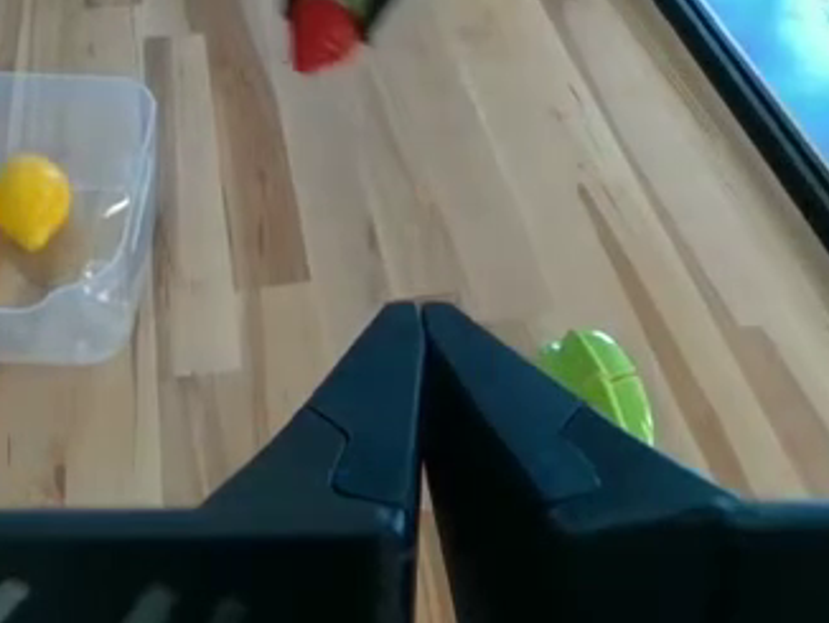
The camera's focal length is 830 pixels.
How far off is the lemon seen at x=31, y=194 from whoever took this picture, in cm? 44.9 cm.
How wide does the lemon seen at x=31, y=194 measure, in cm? 4.3 cm.
